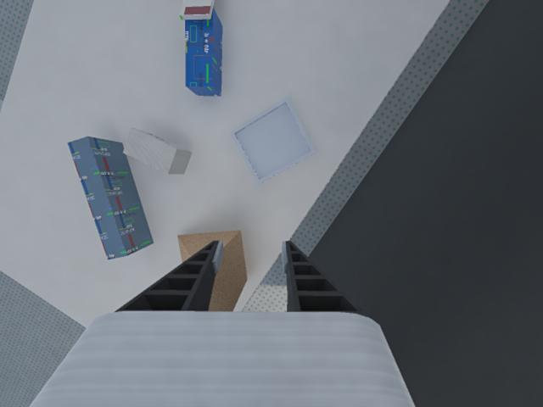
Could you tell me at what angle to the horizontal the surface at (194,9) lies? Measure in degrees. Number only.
21
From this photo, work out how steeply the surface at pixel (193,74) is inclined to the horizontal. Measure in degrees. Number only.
0
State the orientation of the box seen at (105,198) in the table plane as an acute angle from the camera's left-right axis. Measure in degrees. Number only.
76
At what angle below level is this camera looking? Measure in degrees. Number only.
79
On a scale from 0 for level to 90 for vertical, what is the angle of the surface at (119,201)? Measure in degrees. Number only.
90
